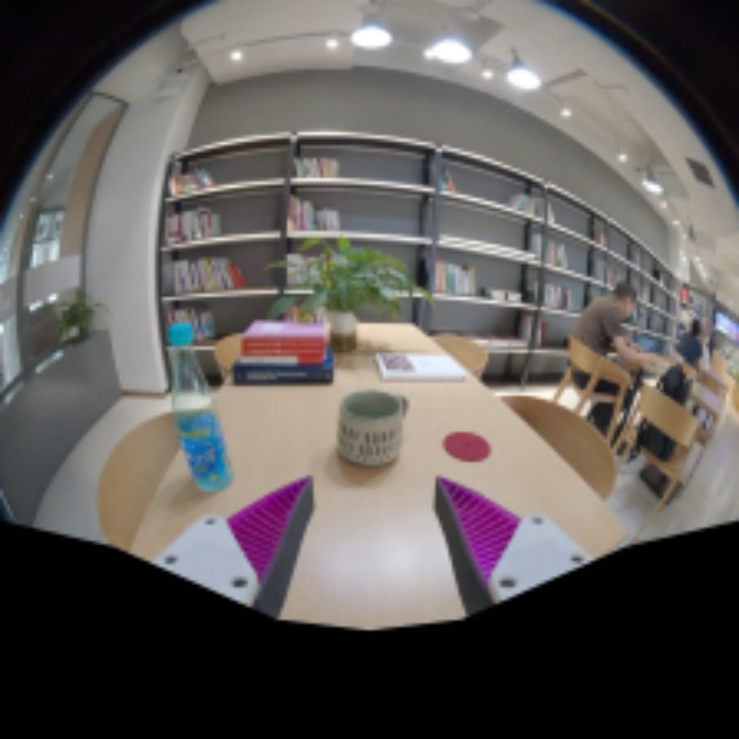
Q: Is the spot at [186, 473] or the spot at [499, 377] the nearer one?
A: the spot at [186, 473]
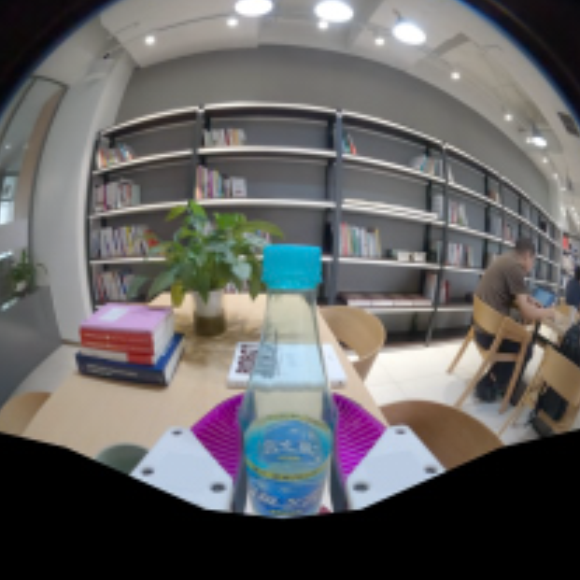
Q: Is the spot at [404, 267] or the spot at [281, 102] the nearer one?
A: the spot at [281, 102]
